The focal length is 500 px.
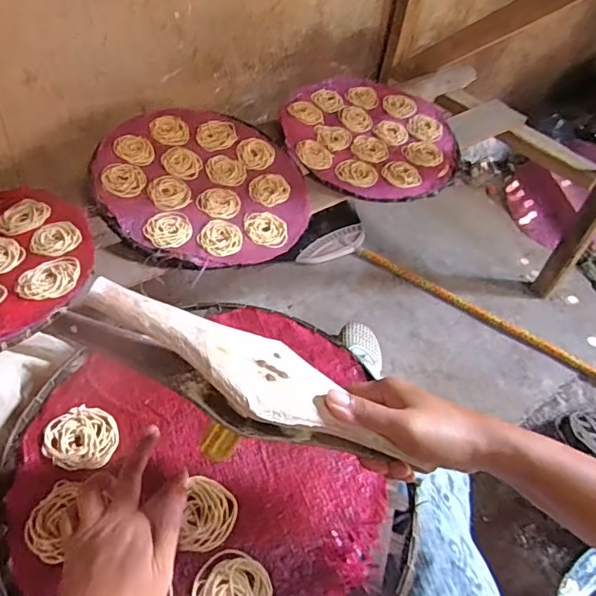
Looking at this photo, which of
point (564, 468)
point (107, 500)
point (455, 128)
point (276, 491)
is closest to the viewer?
point (564, 468)

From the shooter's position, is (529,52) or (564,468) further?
(529,52)

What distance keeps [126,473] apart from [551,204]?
4.458ft

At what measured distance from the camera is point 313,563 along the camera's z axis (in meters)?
0.46

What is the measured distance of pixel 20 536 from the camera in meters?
0.44

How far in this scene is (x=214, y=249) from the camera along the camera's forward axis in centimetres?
76.1

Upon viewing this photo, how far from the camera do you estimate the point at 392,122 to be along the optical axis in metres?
1.01

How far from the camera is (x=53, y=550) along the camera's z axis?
0.43 meters

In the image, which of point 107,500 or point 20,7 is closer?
point 107,500

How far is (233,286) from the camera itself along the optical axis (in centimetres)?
117.0

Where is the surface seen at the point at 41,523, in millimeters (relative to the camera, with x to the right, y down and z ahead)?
(-227, 198, 445)

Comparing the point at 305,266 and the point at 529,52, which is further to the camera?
the point at 529,52

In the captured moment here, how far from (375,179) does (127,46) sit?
21.47 inches

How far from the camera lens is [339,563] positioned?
0.46 metres

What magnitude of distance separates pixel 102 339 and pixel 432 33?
1.32m

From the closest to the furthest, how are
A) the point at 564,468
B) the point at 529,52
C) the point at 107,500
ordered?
the point at 564,468 → the point at 107,500 → the point at 529,52

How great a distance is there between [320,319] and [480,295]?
1.320ft

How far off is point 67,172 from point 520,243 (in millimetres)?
1163

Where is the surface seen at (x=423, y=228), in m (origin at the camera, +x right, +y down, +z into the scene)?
(0.334, -0.190, 1.362)

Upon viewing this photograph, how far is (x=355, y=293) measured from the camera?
3.915ft

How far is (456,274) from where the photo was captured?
1250mm

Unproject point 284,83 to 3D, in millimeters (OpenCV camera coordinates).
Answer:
(-33, -519, 1174)

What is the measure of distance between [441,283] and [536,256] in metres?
0.32
